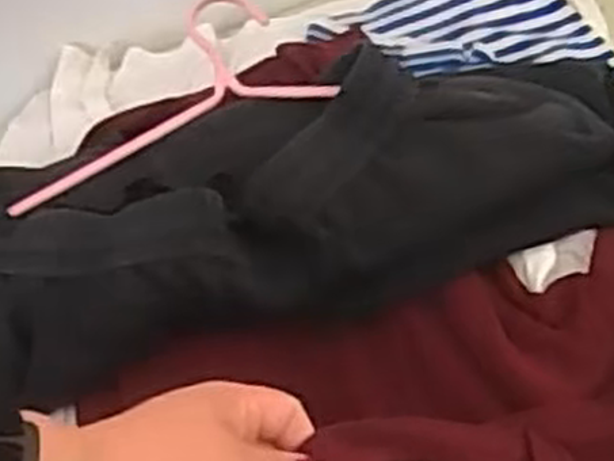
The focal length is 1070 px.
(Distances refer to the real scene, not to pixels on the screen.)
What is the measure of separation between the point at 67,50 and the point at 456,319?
0.411m

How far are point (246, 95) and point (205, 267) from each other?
0.560 ft

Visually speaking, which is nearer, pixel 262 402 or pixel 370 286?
pixel 262 402

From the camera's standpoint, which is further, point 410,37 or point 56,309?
point 410,37

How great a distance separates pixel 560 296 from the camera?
689mm

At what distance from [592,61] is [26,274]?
450 mm

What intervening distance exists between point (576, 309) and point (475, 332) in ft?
0.221

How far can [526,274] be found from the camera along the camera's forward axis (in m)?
0.697

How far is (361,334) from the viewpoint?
0.690 metres

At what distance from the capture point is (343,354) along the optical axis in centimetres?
68.6

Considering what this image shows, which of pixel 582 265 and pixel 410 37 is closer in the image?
pixel 582 265

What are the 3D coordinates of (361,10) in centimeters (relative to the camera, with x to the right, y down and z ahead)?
(4.6, -18.6, 90.0)

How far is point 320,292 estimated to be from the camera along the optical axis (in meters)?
0.700

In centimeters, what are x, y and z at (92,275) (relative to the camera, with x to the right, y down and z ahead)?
(-13.4, 2.8, 68.2)

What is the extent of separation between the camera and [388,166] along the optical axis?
71.6cm

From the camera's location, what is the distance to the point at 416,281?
2.305 feet

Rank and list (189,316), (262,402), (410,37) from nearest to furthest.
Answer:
(262,402), (189,316), (410,37)

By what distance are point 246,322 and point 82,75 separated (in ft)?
1.051

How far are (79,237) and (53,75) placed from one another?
25.0 cm

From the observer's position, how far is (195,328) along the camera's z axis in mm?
673

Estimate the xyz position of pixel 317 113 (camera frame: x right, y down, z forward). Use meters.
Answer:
(0.008, -0.082, 0.751)

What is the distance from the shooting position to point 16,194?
73.9 cm

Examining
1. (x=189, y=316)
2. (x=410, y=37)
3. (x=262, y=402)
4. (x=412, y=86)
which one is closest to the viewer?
(x=262, y=402)
